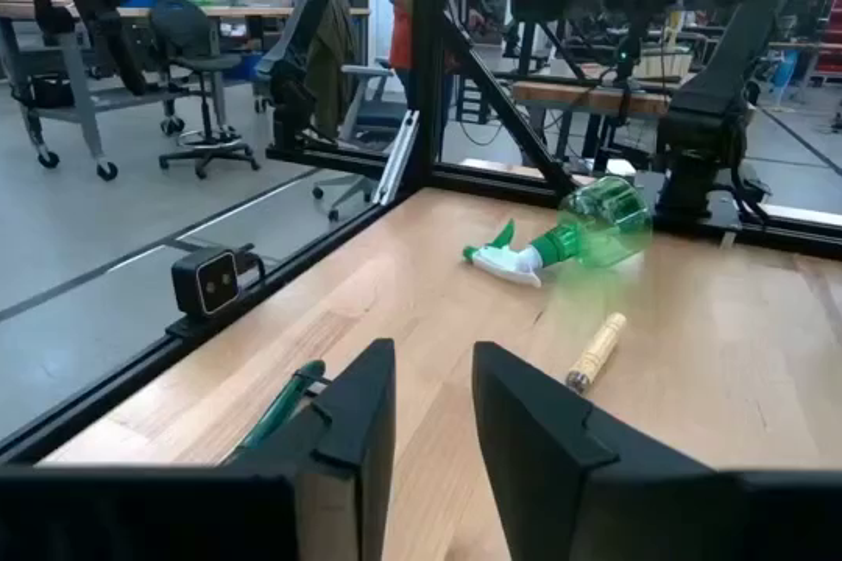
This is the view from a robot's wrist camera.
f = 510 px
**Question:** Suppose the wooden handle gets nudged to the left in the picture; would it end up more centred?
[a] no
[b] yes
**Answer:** b

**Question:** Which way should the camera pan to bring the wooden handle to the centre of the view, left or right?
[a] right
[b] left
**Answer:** a

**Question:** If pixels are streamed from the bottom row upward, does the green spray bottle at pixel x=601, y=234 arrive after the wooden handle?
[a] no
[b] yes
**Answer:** b

